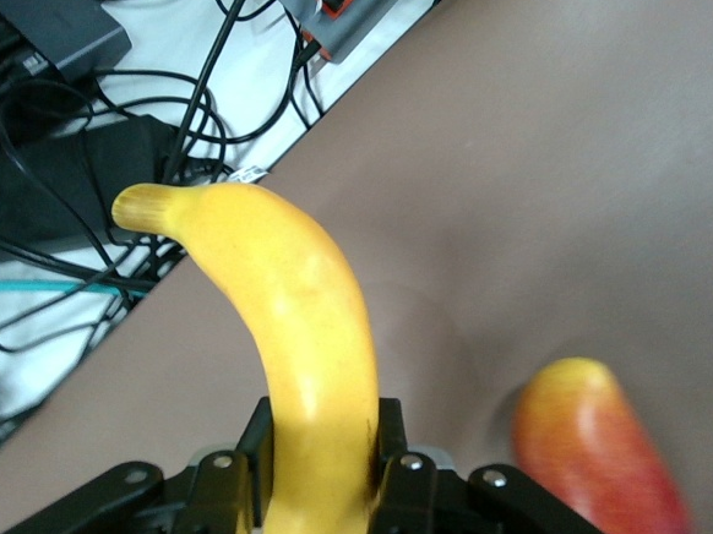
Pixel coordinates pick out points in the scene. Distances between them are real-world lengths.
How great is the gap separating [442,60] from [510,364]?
0.667ft

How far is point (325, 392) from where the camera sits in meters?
0.13

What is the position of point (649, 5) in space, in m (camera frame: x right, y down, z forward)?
(0.183, -0.163, 0.291)

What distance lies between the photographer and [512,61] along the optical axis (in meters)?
0.31

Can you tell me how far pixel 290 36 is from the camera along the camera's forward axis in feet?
1.17

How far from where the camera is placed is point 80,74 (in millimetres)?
382

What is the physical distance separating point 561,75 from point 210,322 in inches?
11.16

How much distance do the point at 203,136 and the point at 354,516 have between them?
0.30 metres

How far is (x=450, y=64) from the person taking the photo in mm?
316

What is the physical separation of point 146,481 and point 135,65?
0.38 metres

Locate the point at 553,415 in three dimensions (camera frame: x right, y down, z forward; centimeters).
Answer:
(9.4, 7.1, 22.7)

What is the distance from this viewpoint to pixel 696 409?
256 mm

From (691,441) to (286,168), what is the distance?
293mm

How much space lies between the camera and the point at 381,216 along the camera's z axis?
312mm

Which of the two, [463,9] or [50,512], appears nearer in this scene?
[50,512]

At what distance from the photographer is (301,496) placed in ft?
0.43

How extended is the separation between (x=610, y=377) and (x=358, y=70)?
0.26 meters

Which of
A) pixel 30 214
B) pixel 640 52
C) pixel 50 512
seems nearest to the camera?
pixel 50 512

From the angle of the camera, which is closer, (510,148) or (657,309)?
(657,309)

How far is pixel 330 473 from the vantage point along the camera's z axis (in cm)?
13.0

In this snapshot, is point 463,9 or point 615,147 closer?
point 615,147

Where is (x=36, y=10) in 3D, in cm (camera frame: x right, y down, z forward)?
(-26.5, -21.2, 38.8)

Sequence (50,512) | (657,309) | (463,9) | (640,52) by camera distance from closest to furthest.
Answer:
1. (50,512)
2. (657,309)
3. (640,52)
4. (463,9)
